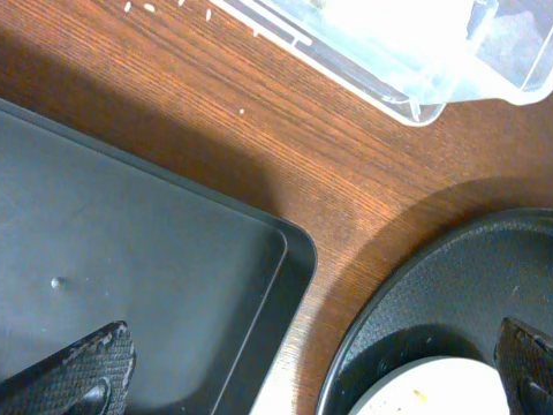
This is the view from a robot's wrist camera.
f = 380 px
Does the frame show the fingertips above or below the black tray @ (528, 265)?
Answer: Below.
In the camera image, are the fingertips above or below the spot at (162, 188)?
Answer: Below.
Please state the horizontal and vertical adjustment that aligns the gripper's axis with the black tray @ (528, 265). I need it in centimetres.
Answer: Right: 19.0 centimetres / down: 12.2 centimetres.
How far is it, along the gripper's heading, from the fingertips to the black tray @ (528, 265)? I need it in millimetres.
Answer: About 208 millimetres.
